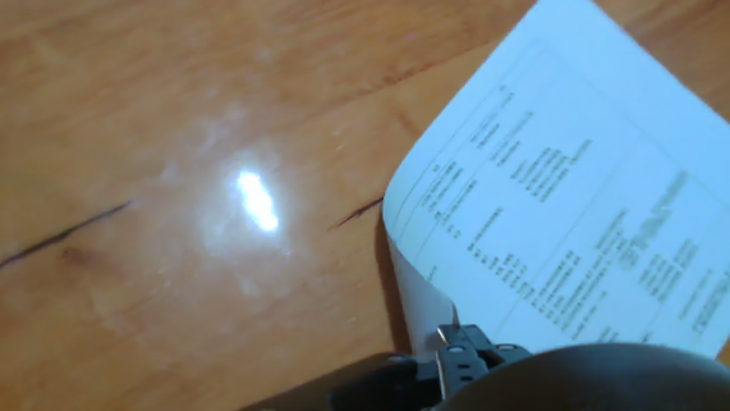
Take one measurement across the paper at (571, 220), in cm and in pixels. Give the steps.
True size ≈ 21.0 cm
Edge pixels: (443, 108), (719, 349)
Size in the image = √((719 - 443)² + (349 - 108)²) = 366 px
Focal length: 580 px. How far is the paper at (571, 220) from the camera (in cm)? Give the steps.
Distance = focal length · true size / size in the image = 580 · 21.0 / 366 = 33.3 cm
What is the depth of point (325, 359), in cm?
29.8
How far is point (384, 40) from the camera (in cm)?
33.1
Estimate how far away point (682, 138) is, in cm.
35.1
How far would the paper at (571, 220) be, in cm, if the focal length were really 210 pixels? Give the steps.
Distance = focal length · true size / size in the image = 210 · 21.0 / 366 = 12.0 cm
